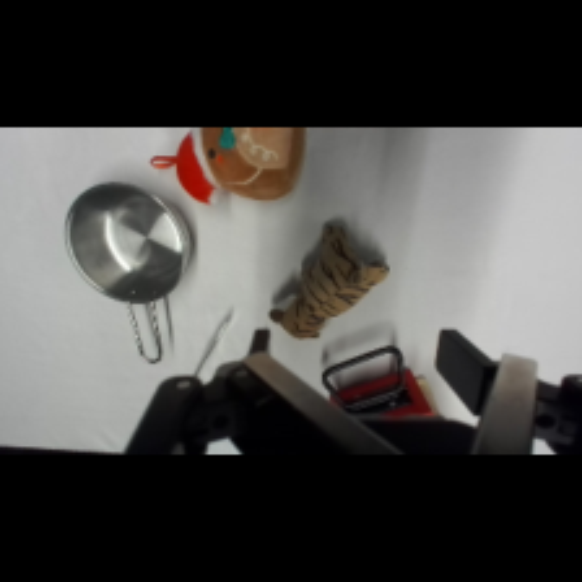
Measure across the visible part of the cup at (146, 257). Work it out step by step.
Real size ≈ 12.7 cm
Edges: (103, 291), (185, 228)
Size in the image = √((185 - 103)² + (291 - 228)²) = 103 px
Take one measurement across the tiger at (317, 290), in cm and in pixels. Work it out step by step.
Real size ≈ 11.9 cm
Edges: (284, 327), (353, 253)
Size in the image = √((353 - 284)² + (327 - 253)²) = 101 px
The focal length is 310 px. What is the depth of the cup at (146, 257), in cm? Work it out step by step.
Distance from the camera = focal length × real size / size in the image = 310 × 12.7 / 103 = 38.2 cm
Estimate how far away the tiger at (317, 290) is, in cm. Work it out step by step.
Distance from the camera = focal length × real size / size in the image = 310 × 11.9 / 101 = 36.5 cm
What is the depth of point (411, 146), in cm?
34.6
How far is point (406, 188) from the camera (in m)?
0.361
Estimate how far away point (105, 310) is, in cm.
42.8
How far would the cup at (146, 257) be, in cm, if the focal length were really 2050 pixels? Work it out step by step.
Distance from the camera = focal length × real size / size in the image = 2050 × 12.7 / 103 = 252.8 cm
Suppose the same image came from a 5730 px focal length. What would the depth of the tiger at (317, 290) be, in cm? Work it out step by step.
Distance from the camera = focal length × real size / size in the image = 5730 × 11.9 / 101 = 675.1 cm
